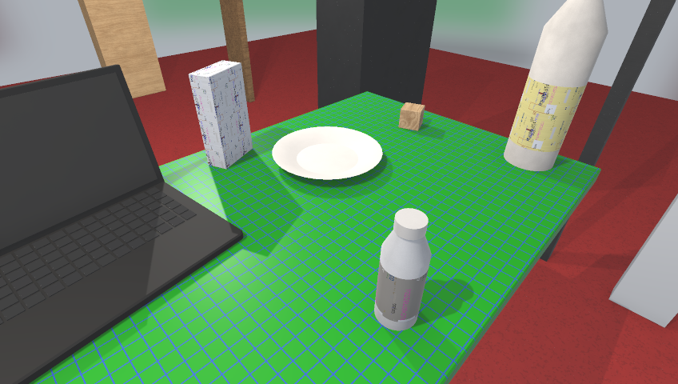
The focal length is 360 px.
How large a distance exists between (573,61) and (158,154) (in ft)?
8.394

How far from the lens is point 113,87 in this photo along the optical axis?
0.499 m

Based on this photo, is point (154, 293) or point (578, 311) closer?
point (154, 293)

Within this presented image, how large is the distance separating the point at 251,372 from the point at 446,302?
0.224m

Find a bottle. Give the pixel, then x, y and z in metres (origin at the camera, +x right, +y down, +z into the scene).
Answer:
[403,270], at (0.059, 0.073, 0.332)

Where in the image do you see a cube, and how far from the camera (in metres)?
(411,116), 0.775 metres

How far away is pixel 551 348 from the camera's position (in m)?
1.357

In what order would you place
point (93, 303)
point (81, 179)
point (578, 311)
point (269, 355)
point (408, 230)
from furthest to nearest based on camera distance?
1. point (578, 311)
2. point (81, 179)
3. point (93, 303)
4. point (269, 355)
5. point (408, 230)

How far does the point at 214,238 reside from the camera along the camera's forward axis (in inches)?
18.87

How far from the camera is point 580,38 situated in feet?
1.731

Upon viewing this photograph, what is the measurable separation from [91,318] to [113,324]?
0.074 ft

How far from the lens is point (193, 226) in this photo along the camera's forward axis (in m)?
0.499

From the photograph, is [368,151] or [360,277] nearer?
[360,277]

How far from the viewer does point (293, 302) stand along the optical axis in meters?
0.410

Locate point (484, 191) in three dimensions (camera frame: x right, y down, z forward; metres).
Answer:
(0.242, -0.001, 0.600)

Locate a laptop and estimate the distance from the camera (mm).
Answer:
(85, 219), 505 mm

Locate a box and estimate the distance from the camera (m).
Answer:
(222, 112), 0.599 m

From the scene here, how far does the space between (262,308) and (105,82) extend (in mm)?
374

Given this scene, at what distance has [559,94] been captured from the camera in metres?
0.576

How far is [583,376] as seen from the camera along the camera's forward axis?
127.1cm

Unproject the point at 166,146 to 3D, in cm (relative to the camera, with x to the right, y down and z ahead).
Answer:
(-125.5, -33.5, 262.4)
